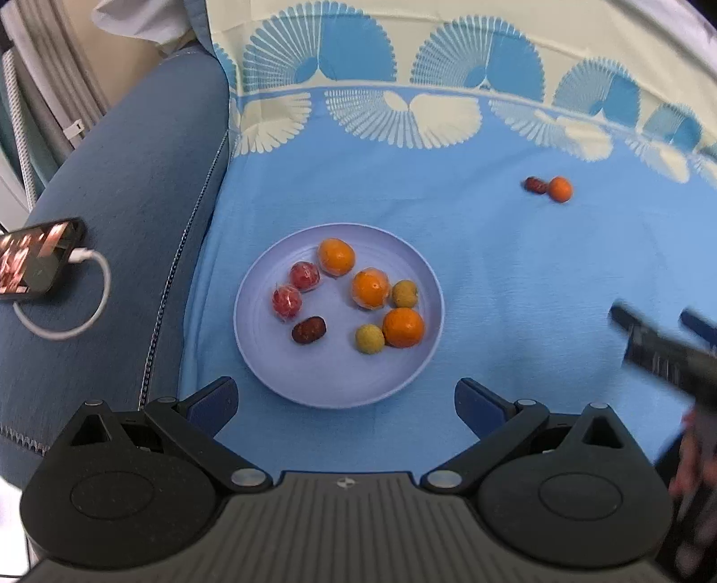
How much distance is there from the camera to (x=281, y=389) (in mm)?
279

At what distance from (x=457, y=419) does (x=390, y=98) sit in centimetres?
51.5

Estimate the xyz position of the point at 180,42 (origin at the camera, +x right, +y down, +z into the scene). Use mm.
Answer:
(-334, -508, 448)

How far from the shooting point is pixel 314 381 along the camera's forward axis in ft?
0.965

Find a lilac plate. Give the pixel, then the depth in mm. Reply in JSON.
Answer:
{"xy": [269, 359], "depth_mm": 303}

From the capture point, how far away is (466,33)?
42.0 cm

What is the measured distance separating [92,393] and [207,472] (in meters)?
0.214

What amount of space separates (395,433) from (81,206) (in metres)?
0.360

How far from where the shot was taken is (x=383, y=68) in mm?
477

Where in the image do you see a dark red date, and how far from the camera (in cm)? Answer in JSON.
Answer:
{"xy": [536, 184], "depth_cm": 39.3}

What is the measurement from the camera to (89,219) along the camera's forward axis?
0.228 meters

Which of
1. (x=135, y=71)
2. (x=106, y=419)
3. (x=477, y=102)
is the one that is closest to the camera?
(x=106, y=419)

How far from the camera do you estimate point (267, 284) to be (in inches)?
13.42

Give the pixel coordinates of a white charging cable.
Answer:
[107, 283]

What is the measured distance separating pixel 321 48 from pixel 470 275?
444 mm

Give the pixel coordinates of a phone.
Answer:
(36,256)

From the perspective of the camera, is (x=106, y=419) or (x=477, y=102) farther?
(x=477, y=102)

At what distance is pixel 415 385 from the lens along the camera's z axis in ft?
0.950

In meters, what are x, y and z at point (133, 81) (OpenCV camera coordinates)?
(-0.584, -0.589, 0.614)

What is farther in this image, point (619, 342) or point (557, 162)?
point (557, 162)

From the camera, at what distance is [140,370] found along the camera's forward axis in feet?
0.821
